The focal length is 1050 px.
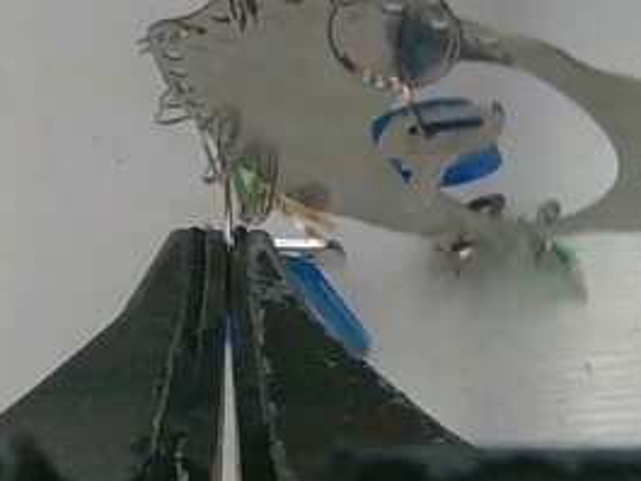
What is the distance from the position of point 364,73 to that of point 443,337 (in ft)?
0.749

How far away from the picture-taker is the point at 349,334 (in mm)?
411

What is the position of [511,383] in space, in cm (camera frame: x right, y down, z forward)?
(6.8, 5.0, 39.4)

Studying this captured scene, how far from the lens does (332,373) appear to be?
9.4cm

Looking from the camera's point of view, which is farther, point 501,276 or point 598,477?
point 501,276

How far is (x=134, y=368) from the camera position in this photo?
0.307ft

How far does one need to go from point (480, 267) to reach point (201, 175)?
0.120m

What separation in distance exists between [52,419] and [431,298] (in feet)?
1.090

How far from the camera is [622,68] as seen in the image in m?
0.409

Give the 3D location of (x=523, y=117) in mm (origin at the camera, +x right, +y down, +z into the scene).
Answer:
(78, -49, 414)

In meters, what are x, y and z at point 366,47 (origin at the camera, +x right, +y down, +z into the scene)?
(0.008, -0.034, 0.184)

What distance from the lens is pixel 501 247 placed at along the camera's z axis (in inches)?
15.96

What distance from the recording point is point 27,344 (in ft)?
1.443

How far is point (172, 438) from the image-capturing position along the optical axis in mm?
78

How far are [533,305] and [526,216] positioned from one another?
1.33 inches

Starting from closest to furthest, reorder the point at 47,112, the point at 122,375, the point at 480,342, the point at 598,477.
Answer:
the point at 598,477 → the point at 122,375 → the point at 480,342 → the point at 47,112

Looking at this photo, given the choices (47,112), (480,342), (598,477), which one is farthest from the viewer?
(47,112)

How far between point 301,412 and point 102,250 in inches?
14.53

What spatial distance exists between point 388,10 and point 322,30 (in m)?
0.012

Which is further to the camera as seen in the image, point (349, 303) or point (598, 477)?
point (349, 303)

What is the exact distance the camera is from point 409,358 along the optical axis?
1.326ft

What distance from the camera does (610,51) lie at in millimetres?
412
